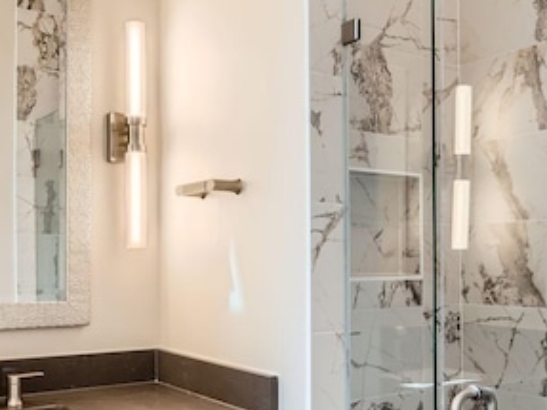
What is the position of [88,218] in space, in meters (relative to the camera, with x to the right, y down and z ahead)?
(-0.59, 0.04, 2.06)

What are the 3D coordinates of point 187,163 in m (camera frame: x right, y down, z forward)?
(-0.27, -0.13, 2.08)

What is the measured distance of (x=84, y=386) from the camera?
2006 millimetres

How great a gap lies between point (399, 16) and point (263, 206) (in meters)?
0.60

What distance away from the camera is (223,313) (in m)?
1.90

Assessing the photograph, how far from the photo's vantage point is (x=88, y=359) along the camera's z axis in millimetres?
2021

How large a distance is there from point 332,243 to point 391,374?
0.38 m

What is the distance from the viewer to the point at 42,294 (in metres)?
1.95

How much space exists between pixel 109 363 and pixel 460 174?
1.20 metres

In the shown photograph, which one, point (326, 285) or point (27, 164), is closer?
point (326, 285)

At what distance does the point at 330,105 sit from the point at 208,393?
0.89m

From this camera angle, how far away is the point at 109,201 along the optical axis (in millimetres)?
2129

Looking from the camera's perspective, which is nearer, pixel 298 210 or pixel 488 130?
pixel 298 210

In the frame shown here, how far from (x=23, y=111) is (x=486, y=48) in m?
1.43

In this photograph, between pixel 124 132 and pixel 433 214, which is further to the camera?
pixel 124 132

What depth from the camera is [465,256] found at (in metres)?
1.92

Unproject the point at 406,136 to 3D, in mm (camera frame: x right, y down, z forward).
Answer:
(338, -172, 1777)

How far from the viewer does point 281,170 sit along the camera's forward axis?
68.4 inches

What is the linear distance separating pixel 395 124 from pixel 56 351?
3.94ft

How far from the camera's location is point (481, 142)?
6.55ft

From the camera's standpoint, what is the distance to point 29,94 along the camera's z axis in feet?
6.49
